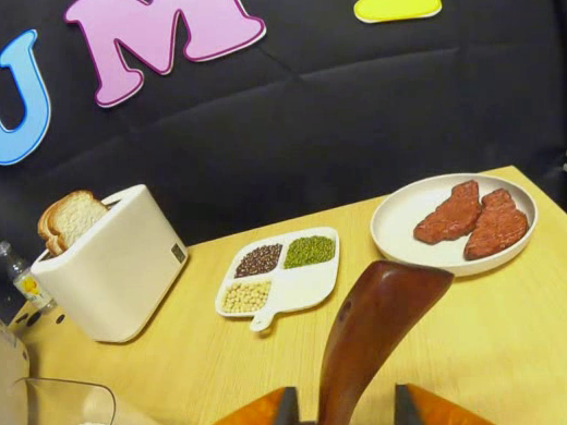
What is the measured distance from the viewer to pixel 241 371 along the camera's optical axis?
0.307 m

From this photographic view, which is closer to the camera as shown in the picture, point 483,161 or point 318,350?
point 318,350

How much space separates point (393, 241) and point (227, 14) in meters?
0.507

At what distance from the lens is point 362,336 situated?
11.3cm

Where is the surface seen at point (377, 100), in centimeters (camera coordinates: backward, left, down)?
(-57.5, -16.0, -22.8)

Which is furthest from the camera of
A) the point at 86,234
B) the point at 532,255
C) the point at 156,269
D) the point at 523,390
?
the point at 156,269

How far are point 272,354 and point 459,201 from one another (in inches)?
11.87

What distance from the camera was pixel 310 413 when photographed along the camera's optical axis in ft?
0.768

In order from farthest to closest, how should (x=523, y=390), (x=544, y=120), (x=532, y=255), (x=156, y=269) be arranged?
1. (x=544, y=120)
2. (x=156, y=269)
3. (x=532, y=255)
4. (x=523, y=390)

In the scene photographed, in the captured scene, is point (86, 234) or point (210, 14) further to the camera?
point (210, 14)

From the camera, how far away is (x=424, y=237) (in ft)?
1.220

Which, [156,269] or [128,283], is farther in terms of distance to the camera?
[156,269]

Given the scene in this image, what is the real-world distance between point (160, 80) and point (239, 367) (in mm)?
554

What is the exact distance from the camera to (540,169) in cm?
60.2

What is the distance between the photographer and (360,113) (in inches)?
23.18

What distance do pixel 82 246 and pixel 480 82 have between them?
0.708 meters

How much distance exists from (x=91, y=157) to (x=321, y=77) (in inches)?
19.58

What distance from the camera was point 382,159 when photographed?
627 millimetres

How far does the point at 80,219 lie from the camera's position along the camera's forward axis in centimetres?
41.9

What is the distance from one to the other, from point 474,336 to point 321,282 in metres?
0.180

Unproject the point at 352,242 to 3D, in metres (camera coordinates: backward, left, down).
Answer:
(-0.435, -0.088, 0.043)

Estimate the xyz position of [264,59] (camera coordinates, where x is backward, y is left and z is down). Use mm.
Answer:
(-554, 42, -301)

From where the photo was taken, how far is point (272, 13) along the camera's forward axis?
1.680 ft
